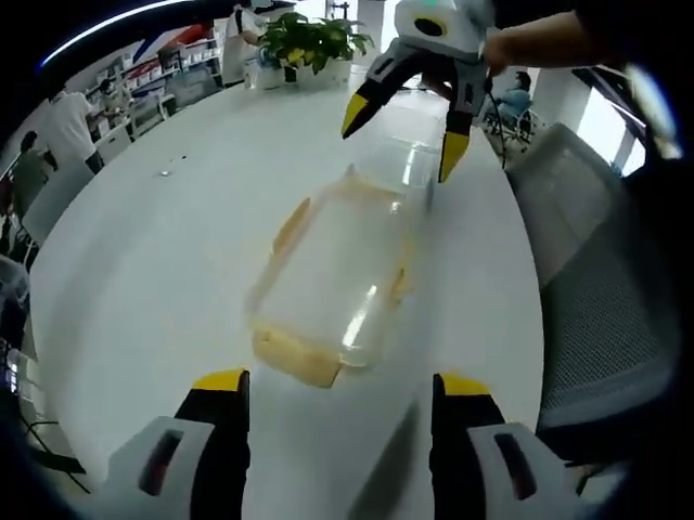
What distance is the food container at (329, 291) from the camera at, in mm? 182
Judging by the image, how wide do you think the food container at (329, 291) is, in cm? 13.2
